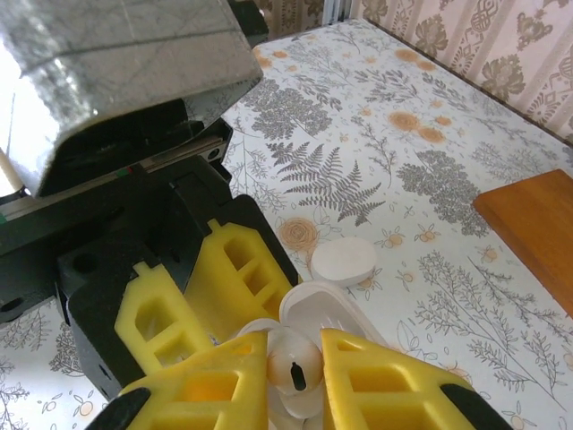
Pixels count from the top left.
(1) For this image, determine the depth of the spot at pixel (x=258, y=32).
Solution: Roughly 8.3 centimeters.
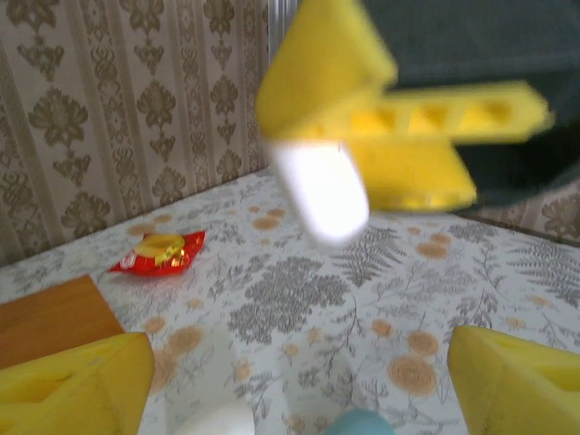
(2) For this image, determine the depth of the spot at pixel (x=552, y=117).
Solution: Roughly 7.1 centimeters.
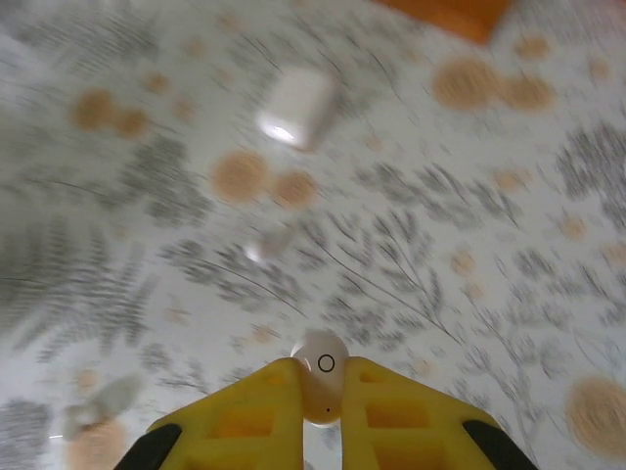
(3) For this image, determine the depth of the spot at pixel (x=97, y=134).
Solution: Roughly 30.3 centimeters.
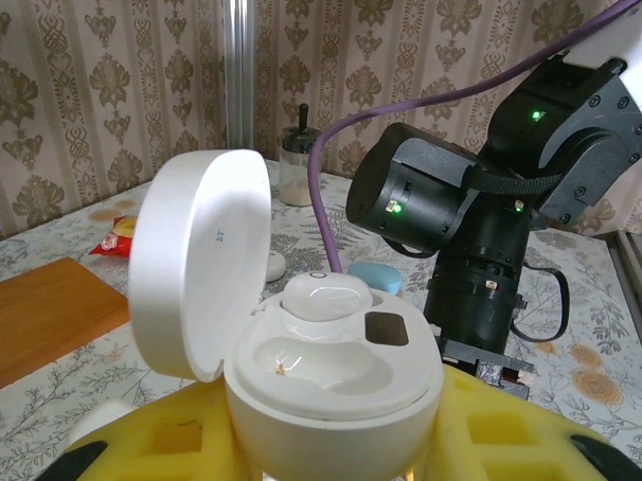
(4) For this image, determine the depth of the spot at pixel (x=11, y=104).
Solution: Roughly 48.6 centimeters.
